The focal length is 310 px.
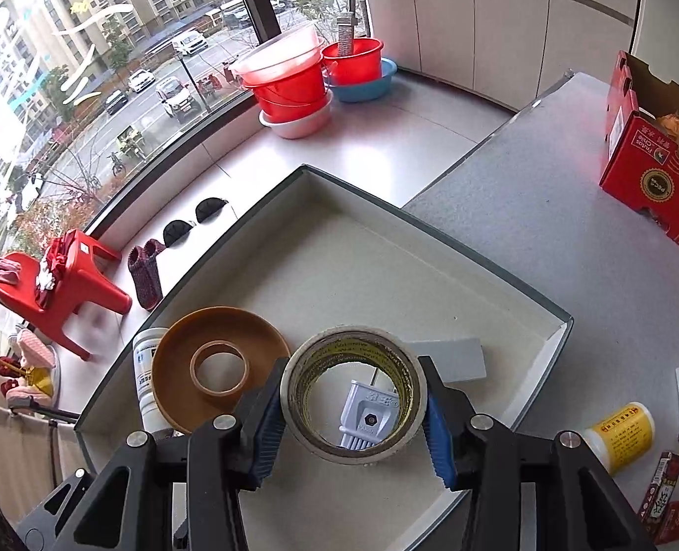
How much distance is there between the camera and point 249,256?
22.1 centimetres

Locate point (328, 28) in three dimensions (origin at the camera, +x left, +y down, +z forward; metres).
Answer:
(0.071, -1.221, 1.139)

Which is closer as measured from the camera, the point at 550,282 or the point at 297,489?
the point at 297,489

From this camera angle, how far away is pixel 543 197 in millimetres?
200

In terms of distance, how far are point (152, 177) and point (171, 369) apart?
1.289 metres

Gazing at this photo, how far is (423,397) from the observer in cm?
8.9

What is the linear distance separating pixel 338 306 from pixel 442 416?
121 millimetres

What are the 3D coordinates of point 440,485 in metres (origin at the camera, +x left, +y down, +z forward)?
(-0.052, 0.111, 0.127)

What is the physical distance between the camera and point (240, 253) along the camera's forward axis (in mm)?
214

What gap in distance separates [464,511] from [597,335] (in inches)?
5.42

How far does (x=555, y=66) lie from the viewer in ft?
2.133

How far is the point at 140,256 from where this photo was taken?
91.1 cm

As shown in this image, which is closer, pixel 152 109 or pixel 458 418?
pixel 458 418

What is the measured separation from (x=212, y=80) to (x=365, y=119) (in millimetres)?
749

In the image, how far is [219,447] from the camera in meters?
0.064

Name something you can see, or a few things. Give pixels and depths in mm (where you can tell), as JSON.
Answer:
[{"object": "shallow grey tray", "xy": [524, 294], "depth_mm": 138}, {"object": "grey tabletop", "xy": [549, 205], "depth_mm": 196}, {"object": "grey block", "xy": [450, 365], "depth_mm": 146}, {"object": "white plug adapter", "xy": [368, 415], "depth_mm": 138}, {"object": "yellow-labelled bottle", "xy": [616, 435]}, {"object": "red fruit carton", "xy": [673, 185]}]

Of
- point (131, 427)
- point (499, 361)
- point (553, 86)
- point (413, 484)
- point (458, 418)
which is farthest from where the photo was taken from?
point (553, 86)

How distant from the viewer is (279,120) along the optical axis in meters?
1.114
